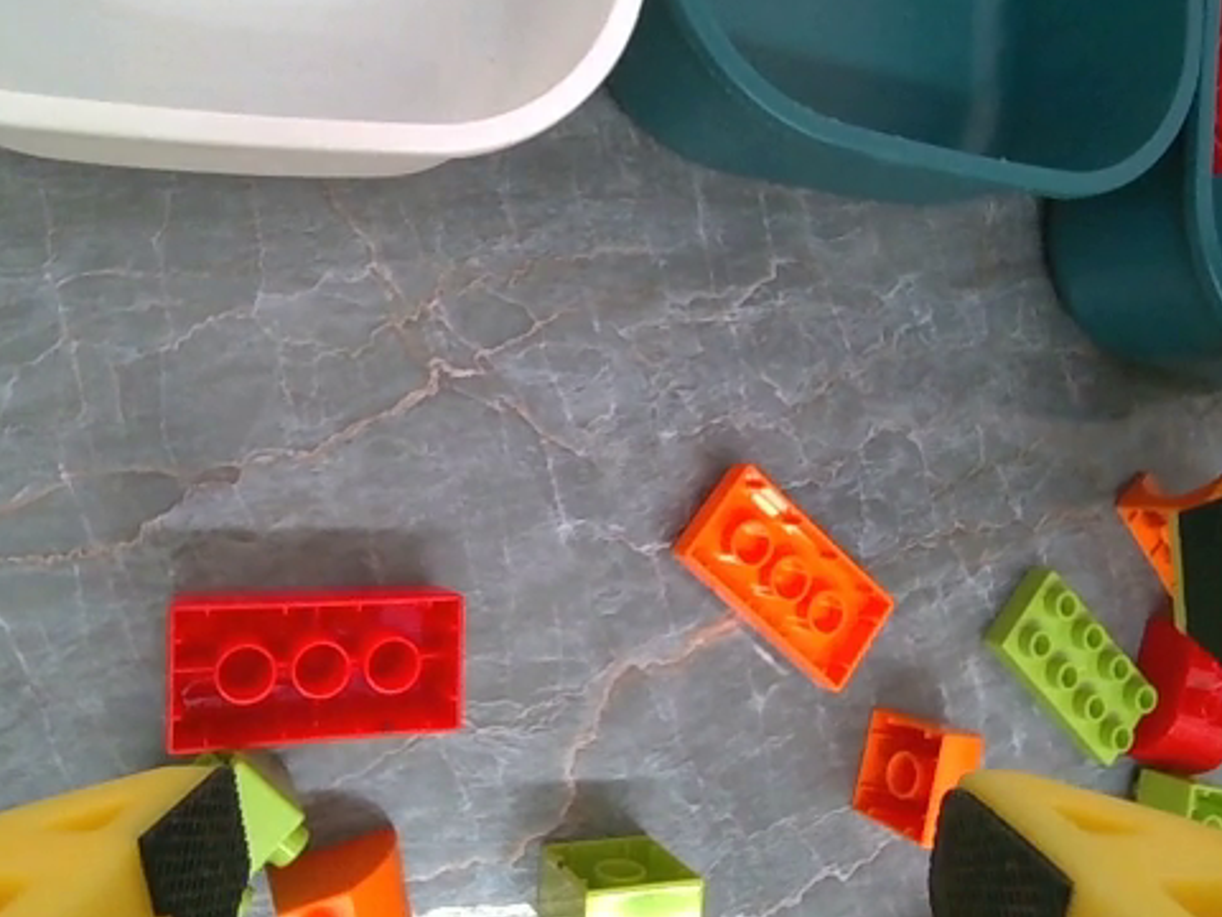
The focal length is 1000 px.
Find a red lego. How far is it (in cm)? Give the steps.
Pixel: (268, 666)
Edges: (171, 675), (461, 666)
Span in pixels = √((461 - 171)² + (675 - 666)²) = 290 px
Actual span ≈ 6.3 cm
Depth = focal length × actual span / span in pixels = 1000 × 6.3 / 290 = 21.7 cm
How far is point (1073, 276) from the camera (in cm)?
31.8
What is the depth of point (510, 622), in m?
0.261
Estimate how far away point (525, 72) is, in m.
0.230
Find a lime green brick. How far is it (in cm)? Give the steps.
Pixel: (1050, 640)
Edges: (1036, 697), (1107, 635)
Span in pixels = √((1107 - 1036)² + (697 - 635)²) = 94 px
Actual span ≈ 3.1 cm
Depth = focal length × actual span / span in pixels = 1000 × 3.1 / 94 = 33.0 cm
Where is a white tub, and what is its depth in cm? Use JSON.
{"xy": [273, 3], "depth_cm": 23.8}
